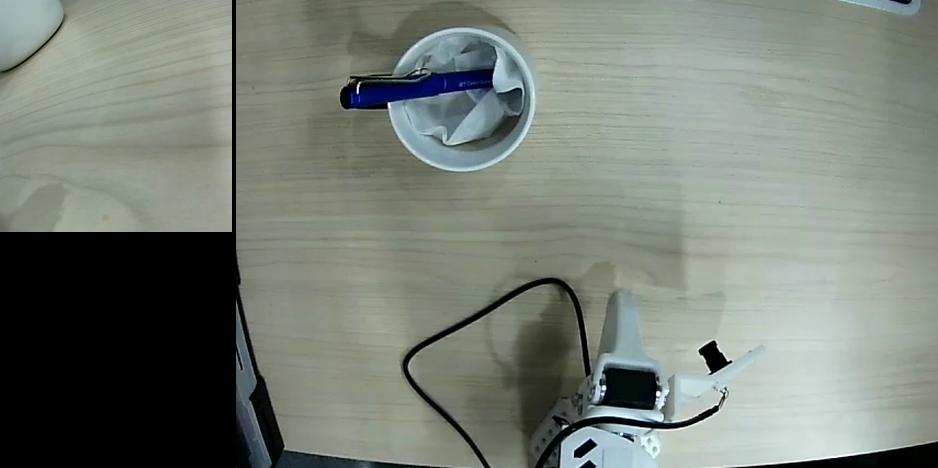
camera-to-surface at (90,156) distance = 95 mm
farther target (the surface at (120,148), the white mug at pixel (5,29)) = the white mug at pixel (5,29)
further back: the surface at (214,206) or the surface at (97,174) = the surface at (97,174)
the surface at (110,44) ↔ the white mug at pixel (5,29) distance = 77 mm
